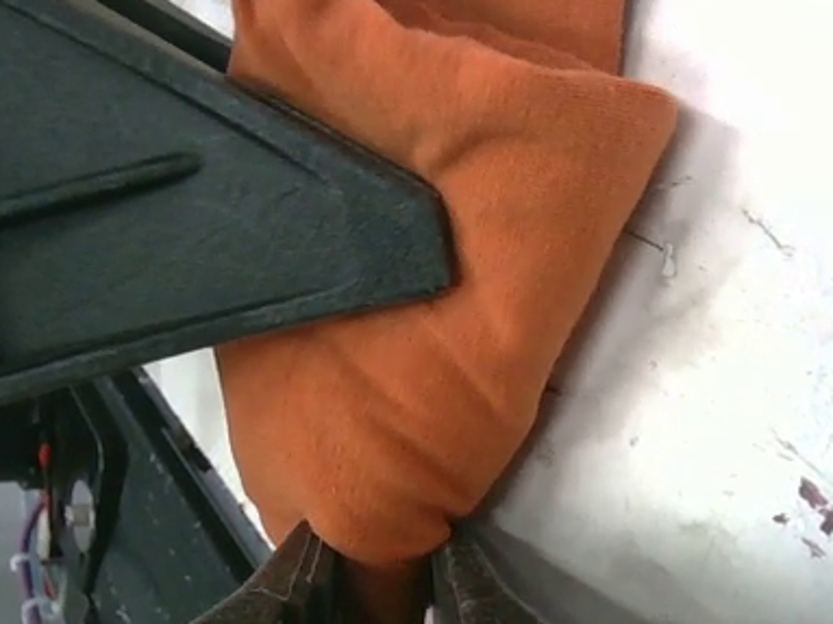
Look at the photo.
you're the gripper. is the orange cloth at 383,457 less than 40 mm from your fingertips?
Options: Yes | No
Yes
